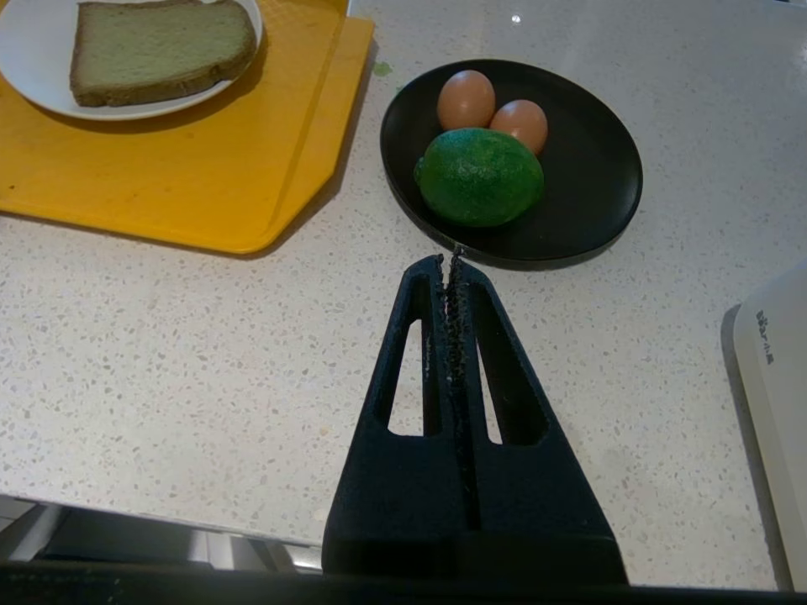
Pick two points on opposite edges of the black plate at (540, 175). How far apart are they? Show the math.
Real size ~ 20.0 cm
Edge pixels: (382, 122), (636, 207)
Size in the image = sqrt((636 - 382)**2 + (207 - 122)**2) = 268 px
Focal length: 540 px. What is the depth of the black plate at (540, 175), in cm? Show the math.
Distance = focal length * real size / size in the image = 540 * 20.0 / 268 = 40.3 cm
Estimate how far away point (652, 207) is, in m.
0.42
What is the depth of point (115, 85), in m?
0.39
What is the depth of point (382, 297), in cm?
36.2
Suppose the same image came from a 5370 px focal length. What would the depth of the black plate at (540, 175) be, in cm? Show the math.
Distance = focal length * real size / size in the image = 5370 * 20.0 / 268 = 400.7 cm
